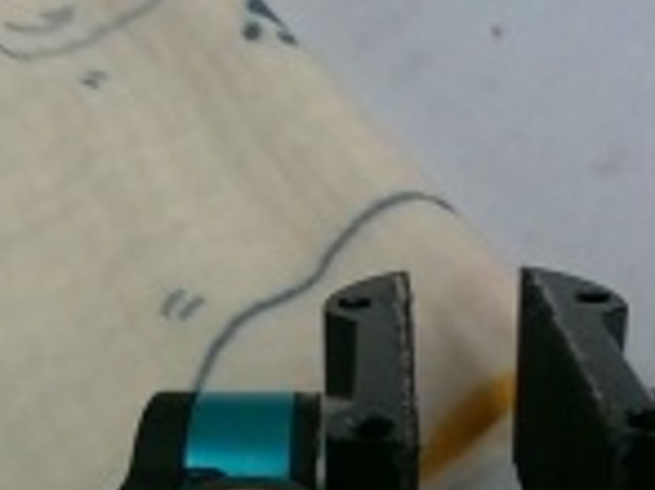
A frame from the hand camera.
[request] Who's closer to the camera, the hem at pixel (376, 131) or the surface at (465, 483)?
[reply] surface at (465, 483)
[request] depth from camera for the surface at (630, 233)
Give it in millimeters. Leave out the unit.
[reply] 129
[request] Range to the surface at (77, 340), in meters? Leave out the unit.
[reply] 0.137
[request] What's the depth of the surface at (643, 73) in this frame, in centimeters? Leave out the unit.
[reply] 14.4
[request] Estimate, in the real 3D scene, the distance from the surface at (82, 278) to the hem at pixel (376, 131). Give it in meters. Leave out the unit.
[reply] 0.048
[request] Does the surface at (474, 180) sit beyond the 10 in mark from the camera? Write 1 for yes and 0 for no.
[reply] 0
